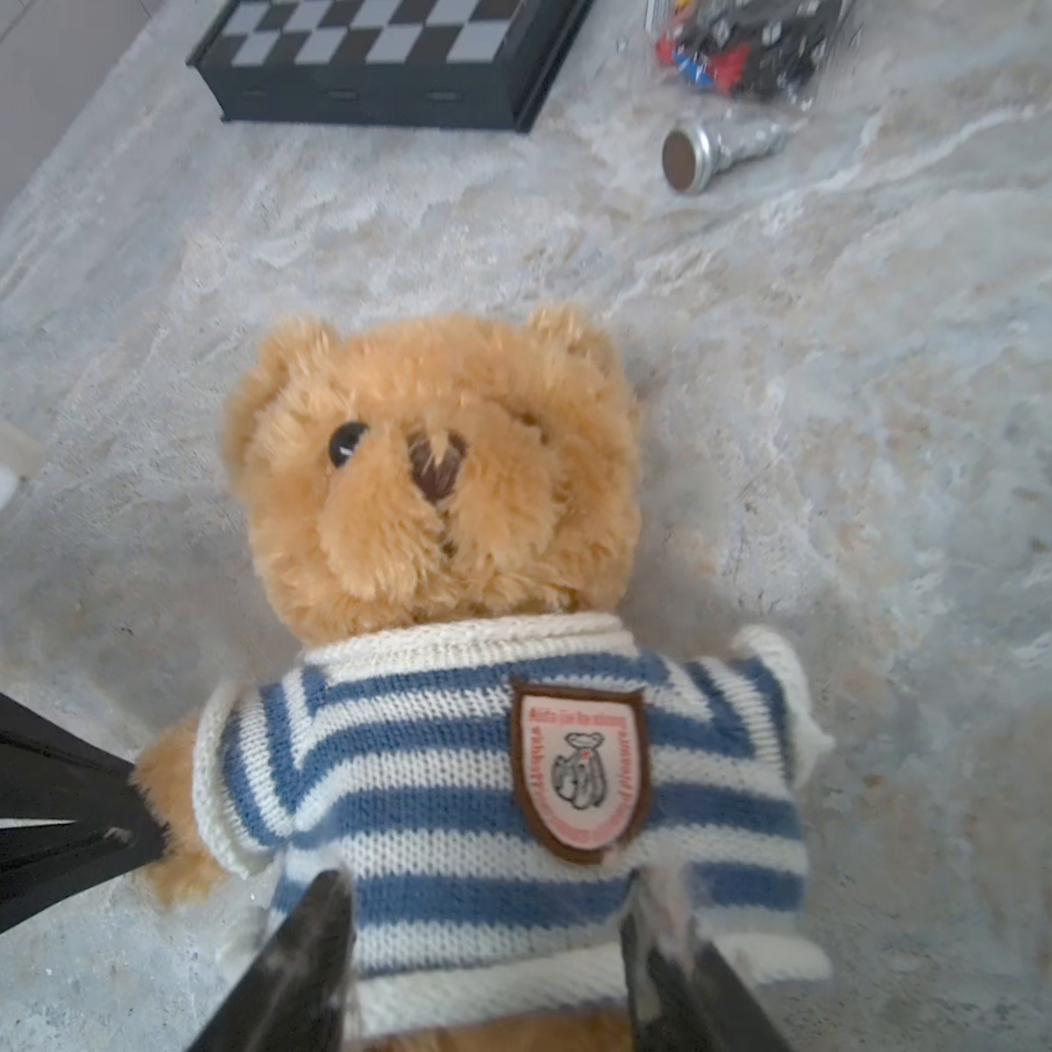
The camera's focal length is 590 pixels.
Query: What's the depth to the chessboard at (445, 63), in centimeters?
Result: The chessboard at (445, 63) sits about 31.9 cm away.
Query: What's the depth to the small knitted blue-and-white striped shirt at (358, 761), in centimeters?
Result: The small knitted blue-and-white striped shirt at (358, 761) sits about 14.3 cm away.
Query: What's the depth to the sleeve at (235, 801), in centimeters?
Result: The sleeve at (235, 801) sits about 16.8 cm away.
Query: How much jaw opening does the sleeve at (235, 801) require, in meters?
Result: Maybe 0.024 m.
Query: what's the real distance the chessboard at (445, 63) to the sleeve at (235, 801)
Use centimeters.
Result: The distance is about 35.5 cm.
